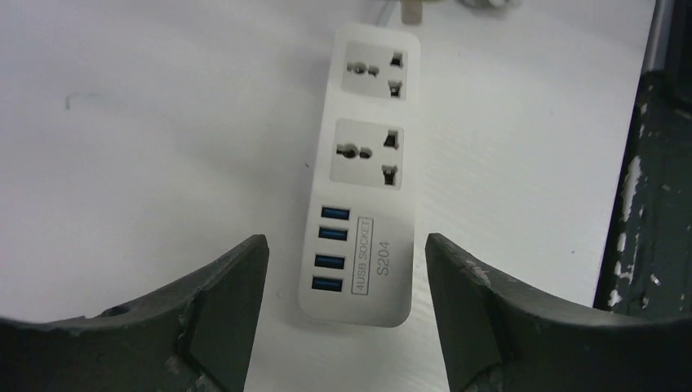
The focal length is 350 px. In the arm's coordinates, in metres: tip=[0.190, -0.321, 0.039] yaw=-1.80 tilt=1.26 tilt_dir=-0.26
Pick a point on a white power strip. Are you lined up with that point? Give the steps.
White power strip: at (357, 273)
Going straight down, the gripper lands at: (346, 243)
Gap right in the image ~ 0.004 m
Gap up in the image ~ -0.013 m
Image right, in the arm's axes = (cos(yaw), sin(yaw)) = (cos(-1.80), sin(-1.80)) = (-0.227, -0.974)
Image up, in the arm's axes = (-sin(yaw), cos(yaw)) = (0.974, -0.227)
Move = gap right * image right + gap up * image up = 0.004 * (-0.227, -0.974) + (-0.013) * (0.974, -0.227) = (-0.014, -0.001) m
Target = tip + move = (0.190, -0.321) + (-0.014, -0.001) = (0.176, -0.322) m
Distance to move = sqrt((-0.014)**2 + (-0.001)**2) = 0.014 m
Lined up (within 0.02 m)? 0.014 < 0.02, so yes
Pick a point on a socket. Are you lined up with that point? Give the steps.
Socket: at (375, 65)
Going straight down, the gripper lands at: (346, 243)
Gap right in the image ~ 0.016 m
Gap up in the image ~ 0.096 m
Image right, in the arm's axes = (cos(yaw), sin(yaw)) = (cos(-1.80), sin(-1.80)) = (-0.227, -0.974)
Image up, in the arm's axes = (-sin(yaw), cos(yaw)) = (0.974, -0.227)
Move = gap right * image right + gap up * image up = 0.016 * (-0.227, -0.974) + 0.096 * (0.974, -0.227) = (0.090, -0.037) m
Target = tip + move = (0.190, -0.321) + (0.090, -0.037) = (0.280, -0.358) m
Distance to move = sqrt(0.090**2 + (-0.037)**2) = 0.097 m
Lined up (within 0.02 m)? 0.097 >= 0.02, so no
